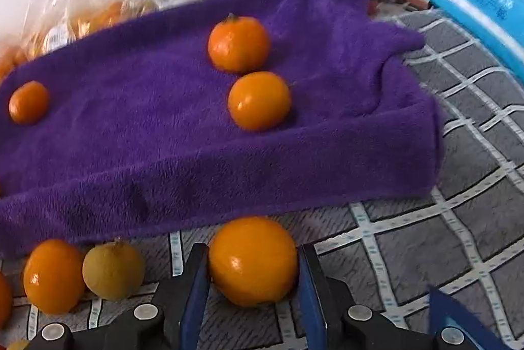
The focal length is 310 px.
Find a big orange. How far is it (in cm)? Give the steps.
Location: (252, 253)
Edge pixels: (249, 217), (256, 305)
Size in the image = sqrt((256 - 249)**2 + (305 - 217)**2) = 88 px
True size ~ 3.2 cm
Distance from the camera = focal length * true size / size in the image = 310 * 3.2 / 88 = 11.3 cm
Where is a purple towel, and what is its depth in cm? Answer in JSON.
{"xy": [137, 148], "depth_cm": 18.2}
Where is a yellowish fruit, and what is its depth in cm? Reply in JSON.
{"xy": [111, 267], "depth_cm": 11.6}
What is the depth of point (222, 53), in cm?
19.9
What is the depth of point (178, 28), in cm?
26.2
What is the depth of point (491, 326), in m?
0.087
